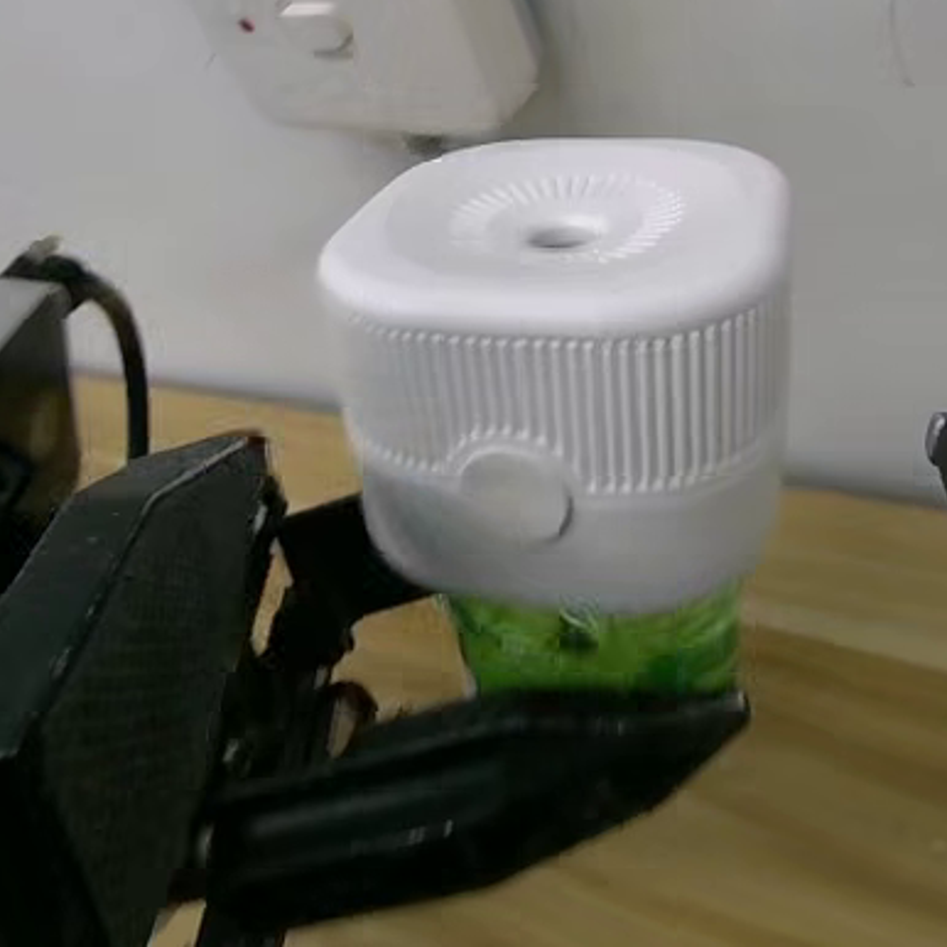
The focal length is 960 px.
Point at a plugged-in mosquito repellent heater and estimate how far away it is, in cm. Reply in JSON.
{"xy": [560, 310], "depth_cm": 9.4}
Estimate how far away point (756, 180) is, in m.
0.114
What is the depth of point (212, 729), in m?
0.087
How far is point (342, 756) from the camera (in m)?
0.125
